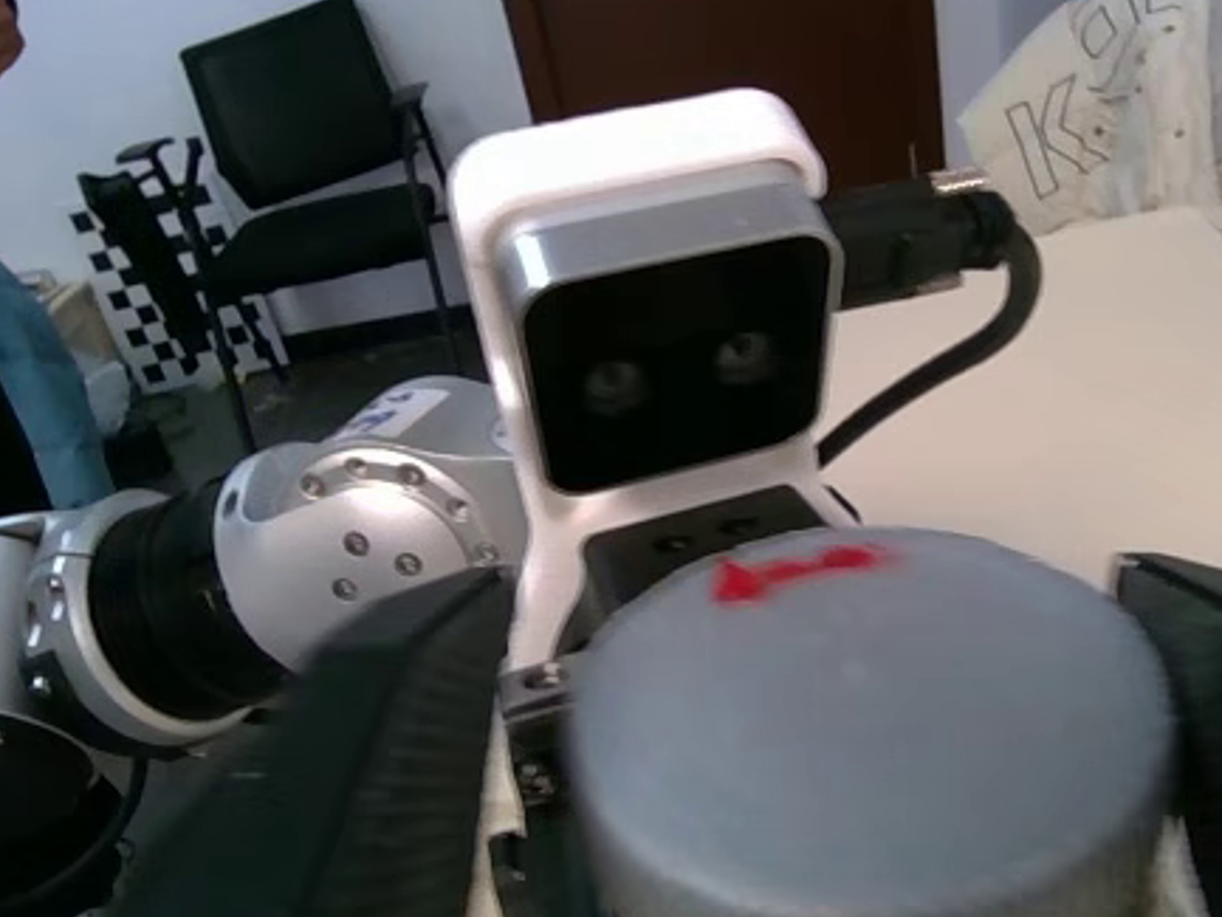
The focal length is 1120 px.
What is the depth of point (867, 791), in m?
0.078
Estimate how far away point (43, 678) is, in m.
0.258
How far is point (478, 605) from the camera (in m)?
0.091
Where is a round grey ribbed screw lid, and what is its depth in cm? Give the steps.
Pixel: (873, 754)
Edges: (571, 770), (1169, 770)
Size in the image = 1169 - 571 = 598 px
Physical size ~ 4.5 cm
Distance from the camera = focal length * physical size / size in the image = 1120 * 4.5 / 598 = 8.4 cm
